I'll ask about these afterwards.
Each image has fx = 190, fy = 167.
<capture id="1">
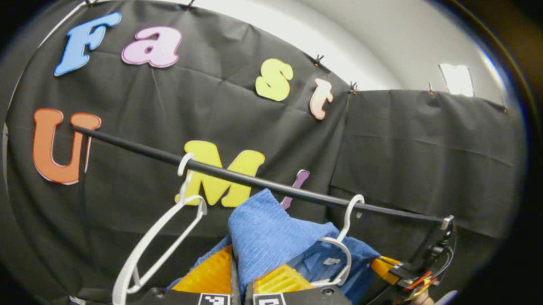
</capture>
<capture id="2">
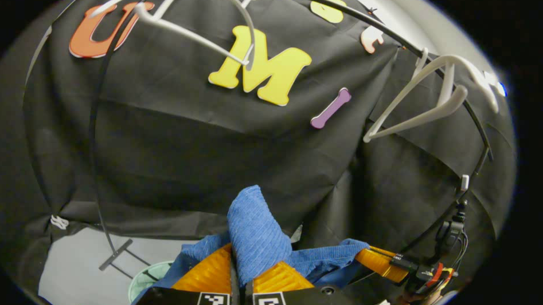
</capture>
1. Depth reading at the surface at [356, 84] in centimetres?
81.3
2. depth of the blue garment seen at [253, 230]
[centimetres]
12.3
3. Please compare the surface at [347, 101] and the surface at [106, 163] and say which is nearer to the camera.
surface at [106, 163]
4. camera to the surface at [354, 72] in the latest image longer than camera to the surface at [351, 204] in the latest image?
no
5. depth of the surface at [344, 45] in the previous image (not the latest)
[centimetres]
112.8
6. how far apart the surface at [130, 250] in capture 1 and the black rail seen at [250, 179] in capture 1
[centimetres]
71.3
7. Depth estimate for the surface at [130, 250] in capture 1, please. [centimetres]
47.5
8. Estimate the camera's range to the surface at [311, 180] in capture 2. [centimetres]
92.3
